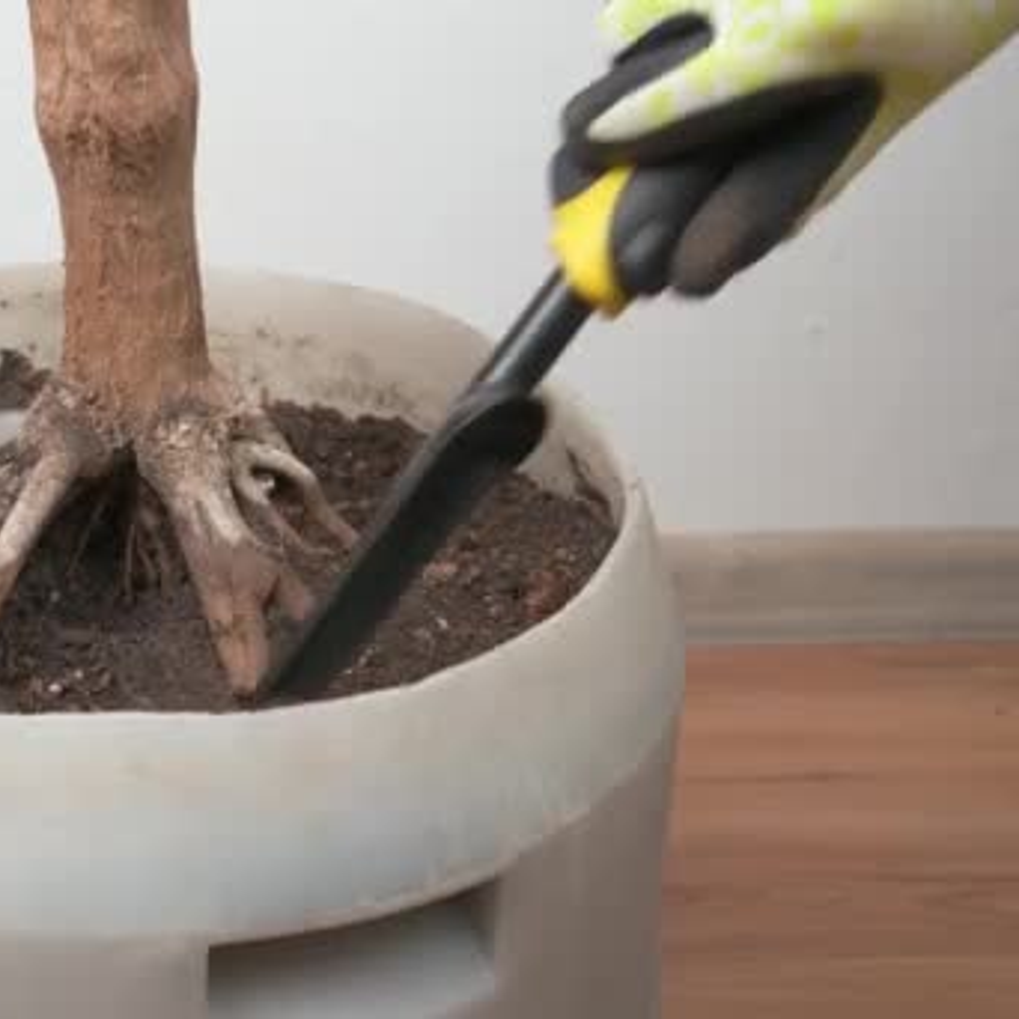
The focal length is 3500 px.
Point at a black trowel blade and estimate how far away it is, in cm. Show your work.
Pixel: (409, 534)
Edges: (281, 692), (522, 394)
Size in the image = sqrt((522 - 281)**2 + (692 - 394)**2) = 383 px
Physical size ~ 13.6 cm
Depth = focal length * physical size / size in the image = 3500 * 13.6 / 383 = 124.3 cm
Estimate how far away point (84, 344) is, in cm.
142.2
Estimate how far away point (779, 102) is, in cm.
117.4
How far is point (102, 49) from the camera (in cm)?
134.7
